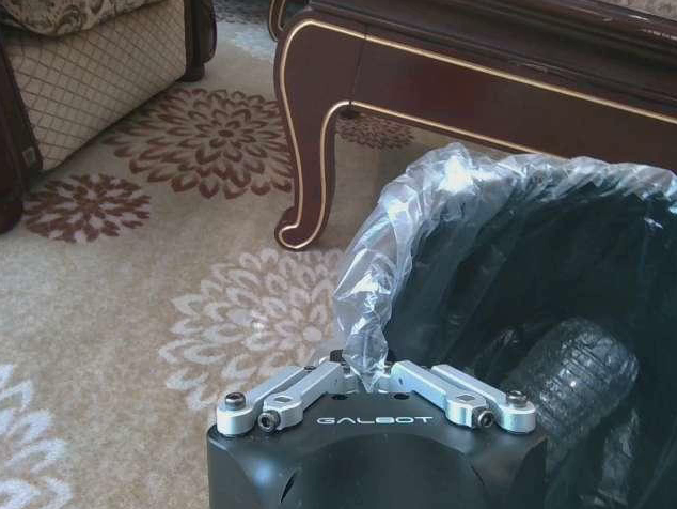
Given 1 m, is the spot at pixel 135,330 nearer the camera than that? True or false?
True
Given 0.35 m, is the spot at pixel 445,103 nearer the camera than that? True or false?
False
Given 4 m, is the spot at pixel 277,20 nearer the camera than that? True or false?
True
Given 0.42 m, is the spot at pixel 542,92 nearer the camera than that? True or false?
False
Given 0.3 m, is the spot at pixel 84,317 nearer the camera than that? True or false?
False
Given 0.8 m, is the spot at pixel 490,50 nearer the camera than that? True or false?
True
